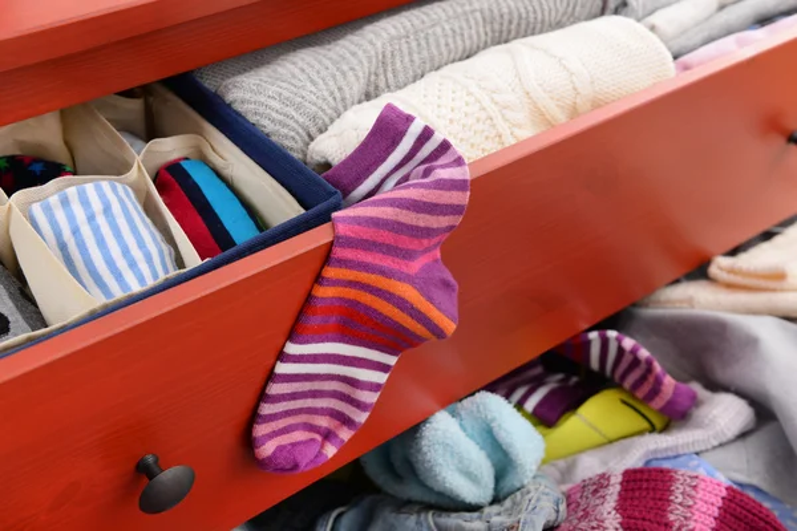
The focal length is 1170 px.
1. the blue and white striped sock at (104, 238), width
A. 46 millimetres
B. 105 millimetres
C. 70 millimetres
C.
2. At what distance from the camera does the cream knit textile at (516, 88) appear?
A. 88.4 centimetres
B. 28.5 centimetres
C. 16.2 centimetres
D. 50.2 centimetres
A.
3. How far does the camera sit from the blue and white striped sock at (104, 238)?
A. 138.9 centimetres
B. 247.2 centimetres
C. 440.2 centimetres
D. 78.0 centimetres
D.
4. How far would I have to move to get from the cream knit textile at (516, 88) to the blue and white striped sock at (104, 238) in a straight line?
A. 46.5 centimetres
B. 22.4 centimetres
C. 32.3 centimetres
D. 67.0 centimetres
C.
